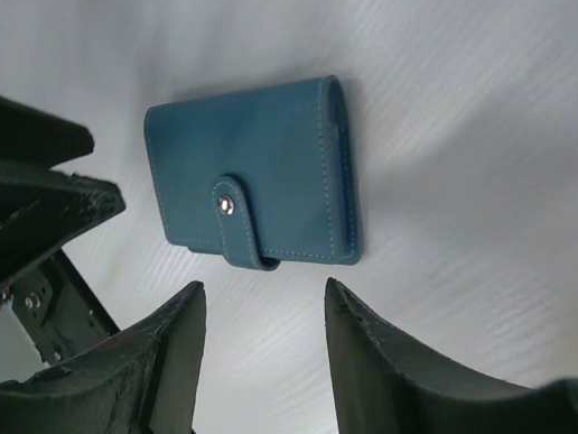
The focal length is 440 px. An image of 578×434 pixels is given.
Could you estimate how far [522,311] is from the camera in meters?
0.160

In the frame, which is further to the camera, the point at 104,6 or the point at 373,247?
the point at 104,6

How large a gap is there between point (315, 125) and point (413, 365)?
0.361 ft

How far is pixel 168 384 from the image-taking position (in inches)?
3.60

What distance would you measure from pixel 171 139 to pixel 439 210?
12.8 cm

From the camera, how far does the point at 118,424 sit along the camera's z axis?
0.061 m

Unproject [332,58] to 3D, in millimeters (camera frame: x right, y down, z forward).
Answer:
(17, -62, 175)

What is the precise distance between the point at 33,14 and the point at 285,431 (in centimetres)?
30.3

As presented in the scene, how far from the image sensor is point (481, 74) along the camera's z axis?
148 millimetres

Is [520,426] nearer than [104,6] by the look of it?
Yes

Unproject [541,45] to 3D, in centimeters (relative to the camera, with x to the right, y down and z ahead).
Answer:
(7.7, -5.2, 13.7)

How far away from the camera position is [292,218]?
0.613 ft

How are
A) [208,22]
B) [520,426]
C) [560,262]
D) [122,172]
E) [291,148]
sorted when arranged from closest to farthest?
[520,426]
[560,262]
[291,148]
[208,22]
[122,172]

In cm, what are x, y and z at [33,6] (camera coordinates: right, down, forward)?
(-16.3, -13.4, 27.6)

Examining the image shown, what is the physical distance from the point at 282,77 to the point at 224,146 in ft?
0.128

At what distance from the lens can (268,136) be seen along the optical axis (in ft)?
0.600

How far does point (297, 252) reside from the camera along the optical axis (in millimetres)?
190

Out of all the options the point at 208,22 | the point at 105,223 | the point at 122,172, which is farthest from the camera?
the point at 105,223

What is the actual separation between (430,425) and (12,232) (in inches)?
6.73

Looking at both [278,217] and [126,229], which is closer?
[278,217]

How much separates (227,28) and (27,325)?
0.350 m

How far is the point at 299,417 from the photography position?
24.0cm

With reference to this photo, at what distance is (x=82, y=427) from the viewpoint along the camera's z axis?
50mm
